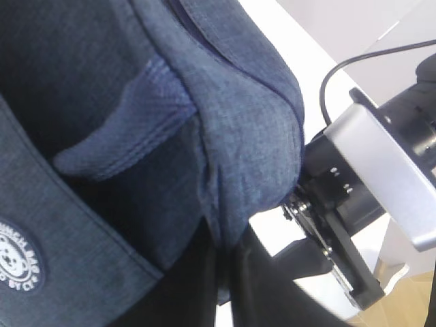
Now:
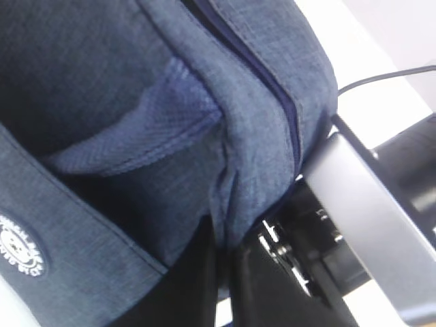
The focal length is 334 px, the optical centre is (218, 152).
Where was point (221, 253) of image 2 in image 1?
on the gripper
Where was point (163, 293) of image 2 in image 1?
on the gripper
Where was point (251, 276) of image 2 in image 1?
on the gripper
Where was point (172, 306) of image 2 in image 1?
on the gripper
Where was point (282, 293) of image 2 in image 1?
on the gripper
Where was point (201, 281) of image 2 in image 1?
on the gripper
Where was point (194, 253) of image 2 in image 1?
on the gripper
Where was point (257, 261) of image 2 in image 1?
on the gripper
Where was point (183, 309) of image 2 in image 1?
on the gripper
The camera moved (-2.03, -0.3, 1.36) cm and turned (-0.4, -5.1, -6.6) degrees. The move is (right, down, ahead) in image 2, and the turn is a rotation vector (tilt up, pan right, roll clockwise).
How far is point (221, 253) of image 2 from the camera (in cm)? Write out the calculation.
Same point in image 1: it moves with the camera, so can't triangulate
Depth by eye ≈ 9.7 cm
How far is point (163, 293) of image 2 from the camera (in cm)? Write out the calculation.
Same point in image 1: it moves with the camera, so can't triangulate
Depth by eye ≈ 7.3 cm
